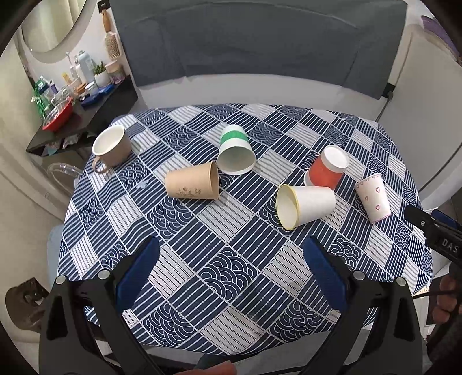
Along whichever side is longest, how long is the brown paper cup seen at [198, 181]?
9.9 centimetres
Estimate the brown paper cup seen at [198, 181]'s real width, not how big it looks in the image.
5.4 centimetres
the depth at the tan mug seen at [109, 154]?
32.5 centimetres
Guess how far the white cup seen at [299, 204] is from the lens.
24.2 centimetres
